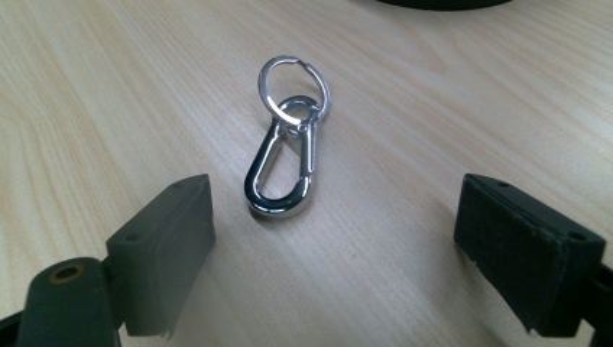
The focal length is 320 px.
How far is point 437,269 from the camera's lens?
9.8 centimetres

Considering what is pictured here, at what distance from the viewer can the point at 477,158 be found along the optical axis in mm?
117

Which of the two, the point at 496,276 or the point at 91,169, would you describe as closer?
the point at 496,276

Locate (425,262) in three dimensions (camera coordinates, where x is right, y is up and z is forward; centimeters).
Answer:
(3.8, -2.8, 9.9)

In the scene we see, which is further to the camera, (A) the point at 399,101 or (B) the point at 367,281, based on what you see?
(A) the point at 399,101

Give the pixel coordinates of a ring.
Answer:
(292,90)

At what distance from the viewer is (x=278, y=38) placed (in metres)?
0.149

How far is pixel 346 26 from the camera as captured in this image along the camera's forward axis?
6.03 inches

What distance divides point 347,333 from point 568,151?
10.7 centimetres

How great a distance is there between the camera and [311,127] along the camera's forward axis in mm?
117

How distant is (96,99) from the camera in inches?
5.21

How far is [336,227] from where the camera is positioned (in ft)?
0.343

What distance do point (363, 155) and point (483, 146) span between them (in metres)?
0.046

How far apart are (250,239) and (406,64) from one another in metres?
0.102

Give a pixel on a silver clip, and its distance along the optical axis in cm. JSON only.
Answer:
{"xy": [284, 165], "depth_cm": 11.6}

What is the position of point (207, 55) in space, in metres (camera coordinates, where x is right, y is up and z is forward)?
(-0.045, 0.054, 0.145)

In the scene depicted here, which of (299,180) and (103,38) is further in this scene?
(103,38)

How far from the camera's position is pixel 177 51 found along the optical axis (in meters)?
0.146

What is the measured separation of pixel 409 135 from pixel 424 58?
0.044m
